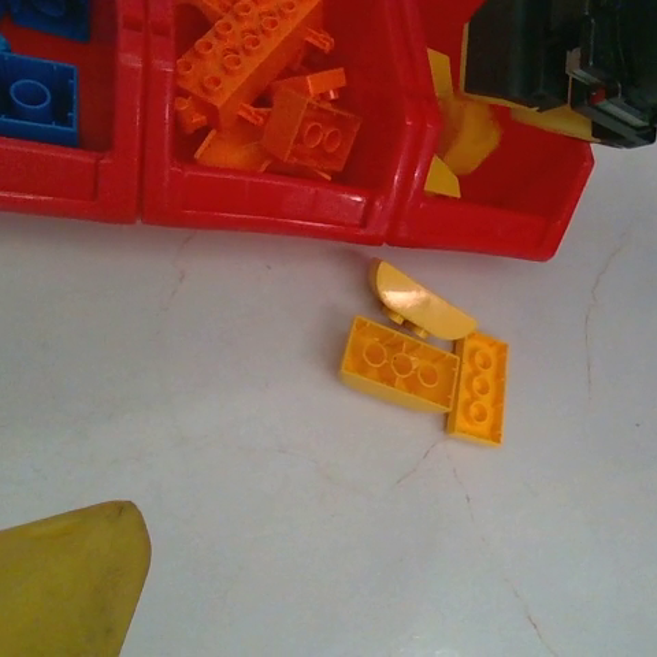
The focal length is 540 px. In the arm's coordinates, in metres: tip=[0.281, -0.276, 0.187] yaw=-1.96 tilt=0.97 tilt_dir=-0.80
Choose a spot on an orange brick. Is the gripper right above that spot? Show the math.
Orange brick: pixel (310, 133)
Spot straight below the gripper: (217, 548)
Gap right in the image ≈ 0.011 m
Gap up in the image ≈ 0.196 m
Image right, in the arm's axes = (cos(yaw), sin(yaw)) = (cos(-1.96), sin(-1.96)) = (-0.379, -0.925)
Image up, in the arm's axes = (-sin(yaw), cos(yaw)) = (0.925, -0.379)
Move = gap right × image right + gap up × image up = 0.011 × (-0.379, -0.925) + 0.196 × (0.925, -0.379) = (0.177, -0.084) m
Target = tip + move = (0.281, -0.276) + (0.177, -0.084) = (0.458, -0.360) m
Length of the move = √(0.177² + (-0.084)²) = 0.196 m
Lined up (within 0.02 m)? 0.196 ≥ 0.02, so no
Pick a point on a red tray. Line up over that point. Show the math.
Red tray: pixel (91, 181)
Spot straight below the gripper: (217, 548)
Gap right in the image ≈ -0.075 m
Gap up in the image ≈ 0.137 m
Image right, in the arm's axes = (cos(yaw), sin(yaw)) = (cos(-1.96), sin(-1.96)) = (-0.379, -0.925)
Image up, in the arm's axes = (-sin(yaw), cos(yaw)) = (0.925, -0.379)
Move = gap right × image right + gap up × image up = -0.075 × (-0.379, -0.925) + 0.137 × (0.925, -0.379) = (0.155, 0.017) m
Target = tip + move = (0.281, -0.276) + (0.155, 0.017) = (0.436, -0.259) m
Length of the move = √(0.155² + 0.017²) = 0.156 m
Lined up already (within 0.02 m)? 0.156 ≥ 0.02, so no
